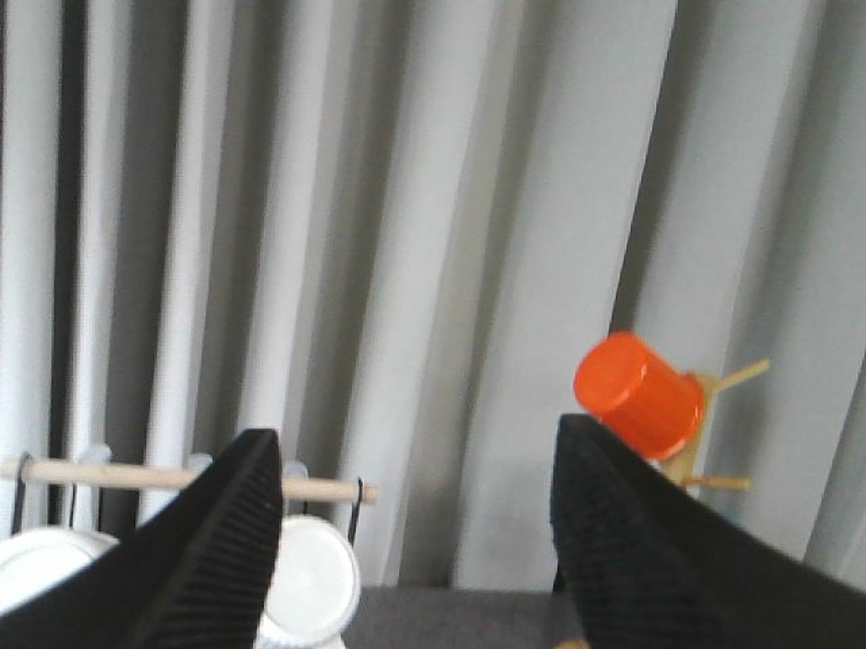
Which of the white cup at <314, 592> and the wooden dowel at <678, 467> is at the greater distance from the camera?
the wooden dowel
